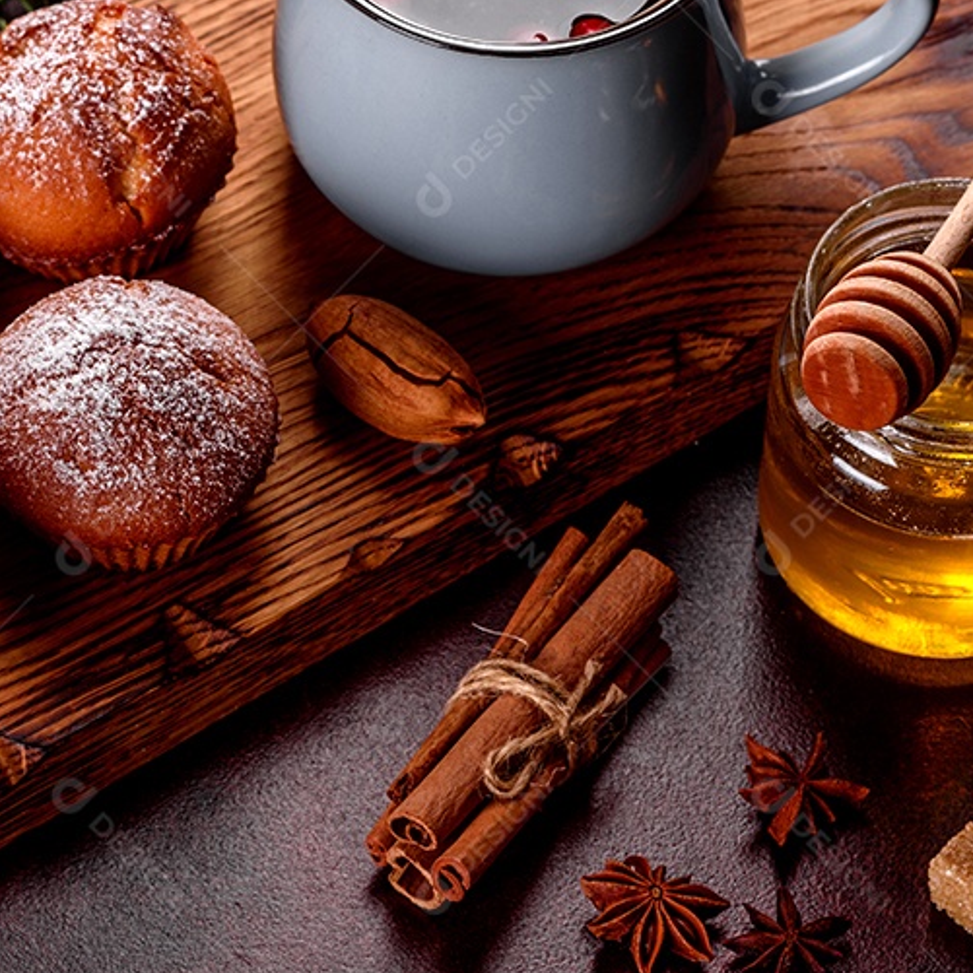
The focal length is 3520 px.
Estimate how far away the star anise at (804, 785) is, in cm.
63.8
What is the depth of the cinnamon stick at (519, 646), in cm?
65.7
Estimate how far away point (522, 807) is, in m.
0.63
